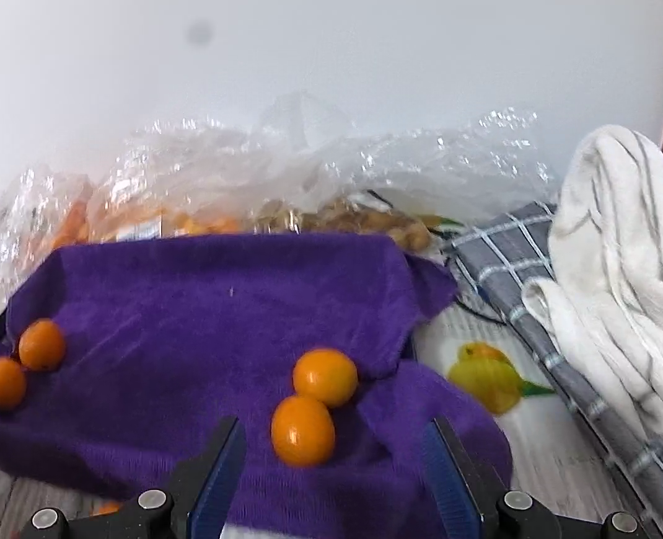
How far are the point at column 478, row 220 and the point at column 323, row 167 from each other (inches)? roughly 6.0 inches
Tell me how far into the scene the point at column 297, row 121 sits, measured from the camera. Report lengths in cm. Maybe 31.7 centimetres.
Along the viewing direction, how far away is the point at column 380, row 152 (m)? 0.293 metres from the camera.
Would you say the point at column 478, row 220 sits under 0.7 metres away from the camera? yes
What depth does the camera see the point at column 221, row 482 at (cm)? The point at column 221, row 482 sits about 8.0 centimetres away.
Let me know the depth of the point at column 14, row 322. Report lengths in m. The depth is 0.239 metres.
